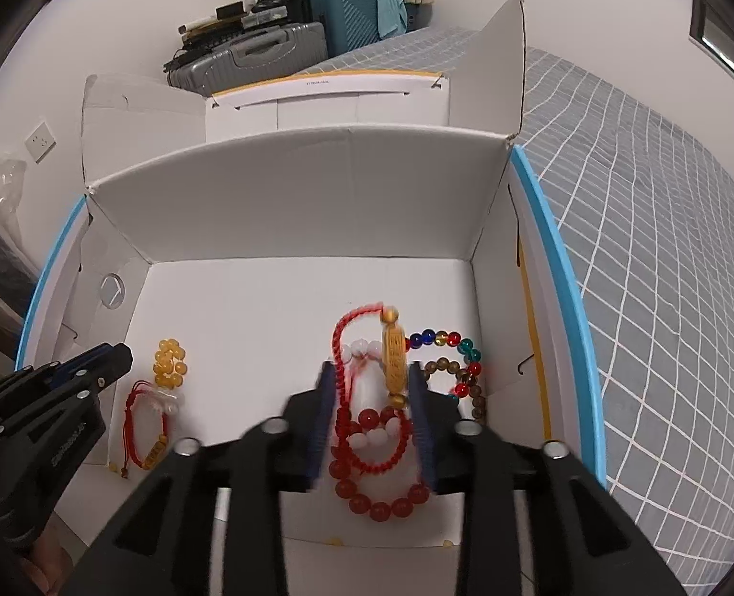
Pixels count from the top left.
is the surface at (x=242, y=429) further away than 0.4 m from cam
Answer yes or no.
no
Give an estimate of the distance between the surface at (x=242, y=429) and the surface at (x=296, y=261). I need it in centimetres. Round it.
14 cm
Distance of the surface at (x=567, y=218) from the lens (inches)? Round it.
11 in
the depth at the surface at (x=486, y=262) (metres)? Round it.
0.19 m
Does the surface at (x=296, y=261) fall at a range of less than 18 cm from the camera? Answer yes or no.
no
